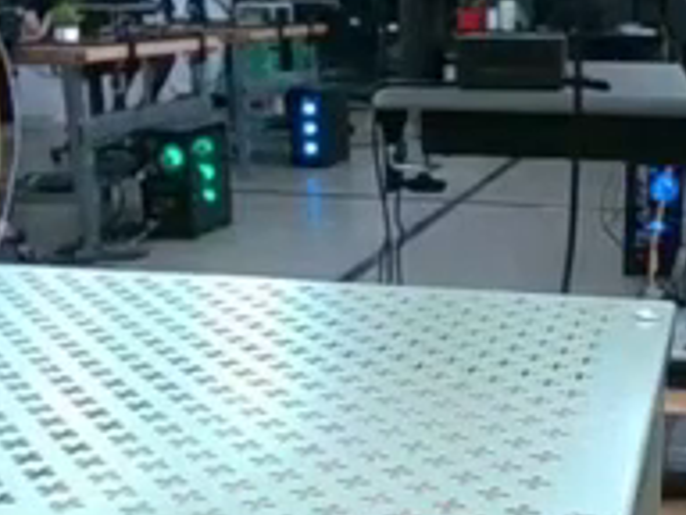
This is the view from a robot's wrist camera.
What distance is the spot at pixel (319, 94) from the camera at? 473 cm
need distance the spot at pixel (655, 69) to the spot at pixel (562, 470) 112 cm
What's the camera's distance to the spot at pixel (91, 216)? 384 cm
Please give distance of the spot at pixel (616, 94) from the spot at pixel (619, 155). 7 cm
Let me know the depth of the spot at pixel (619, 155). 115 cm
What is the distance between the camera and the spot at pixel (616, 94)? 118 cm
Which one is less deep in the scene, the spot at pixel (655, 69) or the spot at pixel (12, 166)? The spot at pixel (655, 69)
